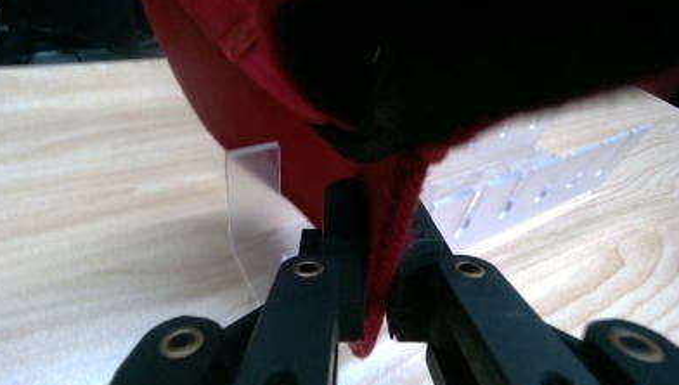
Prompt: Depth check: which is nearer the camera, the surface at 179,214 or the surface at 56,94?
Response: surface at 179,214

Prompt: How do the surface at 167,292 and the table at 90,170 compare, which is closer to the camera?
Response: surface at 167,292

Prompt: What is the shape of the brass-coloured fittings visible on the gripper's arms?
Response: Circular rings

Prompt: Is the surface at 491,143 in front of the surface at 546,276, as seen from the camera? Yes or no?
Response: no

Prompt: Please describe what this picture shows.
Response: A black gripper holds a red fabric item above a light wood-grain surface, with clear plastic pieces standing behind it.

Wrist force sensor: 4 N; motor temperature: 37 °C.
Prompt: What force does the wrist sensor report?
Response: The wrist force sensor reports 4 N.

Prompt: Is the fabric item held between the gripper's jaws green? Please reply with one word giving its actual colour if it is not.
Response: Red

